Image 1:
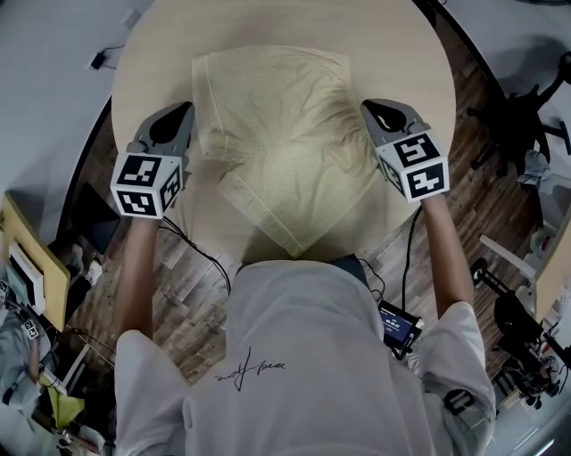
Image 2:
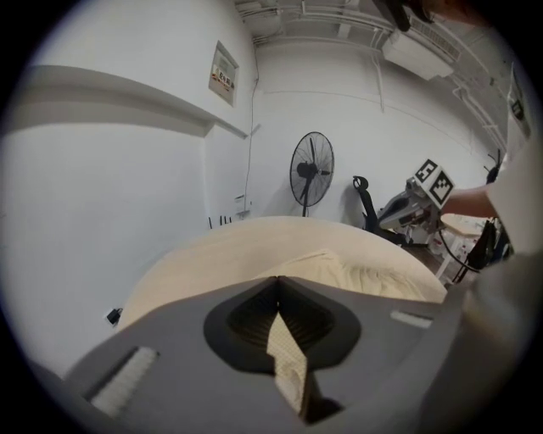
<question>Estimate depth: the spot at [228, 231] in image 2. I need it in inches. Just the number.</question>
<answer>22.6</answer>
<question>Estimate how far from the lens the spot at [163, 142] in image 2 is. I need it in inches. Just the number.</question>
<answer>23.0</answer>
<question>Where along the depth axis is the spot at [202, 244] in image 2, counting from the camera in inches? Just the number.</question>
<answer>18.3</answer>
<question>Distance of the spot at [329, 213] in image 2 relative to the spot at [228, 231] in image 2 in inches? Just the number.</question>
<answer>59.7</answer>
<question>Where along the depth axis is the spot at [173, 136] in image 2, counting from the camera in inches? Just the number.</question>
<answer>25.4</answer>
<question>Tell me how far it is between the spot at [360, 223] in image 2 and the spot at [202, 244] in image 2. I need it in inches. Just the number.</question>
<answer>77.9</answer>
